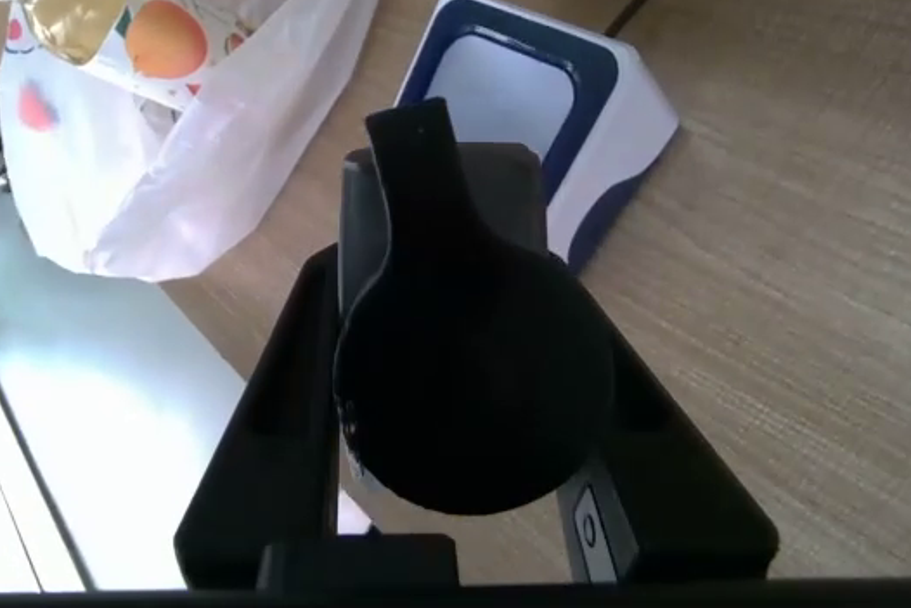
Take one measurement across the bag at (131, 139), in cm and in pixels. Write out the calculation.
Physical size ≈ 18.7 cm
Edge pixels: (5, 148), (319, 126)
Size in the image = √((319 - 5)² + (148 - 126)²) = 315 px
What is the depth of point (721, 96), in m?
0.221
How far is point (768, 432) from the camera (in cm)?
19.6
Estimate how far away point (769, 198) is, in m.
0.206
